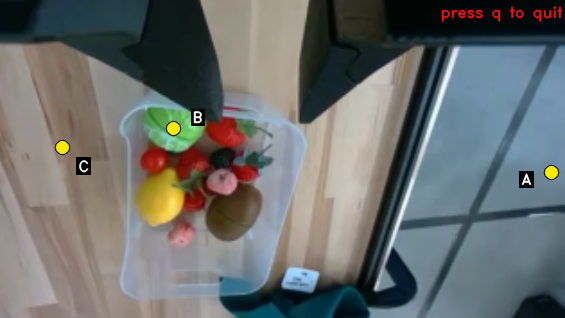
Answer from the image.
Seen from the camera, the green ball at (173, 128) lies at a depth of 243 millimetres.
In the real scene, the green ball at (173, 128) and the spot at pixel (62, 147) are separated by 125 millimetres, point to point.
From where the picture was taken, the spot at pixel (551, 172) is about 1930 millimetres away.
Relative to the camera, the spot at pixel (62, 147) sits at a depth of 287 millimetres.
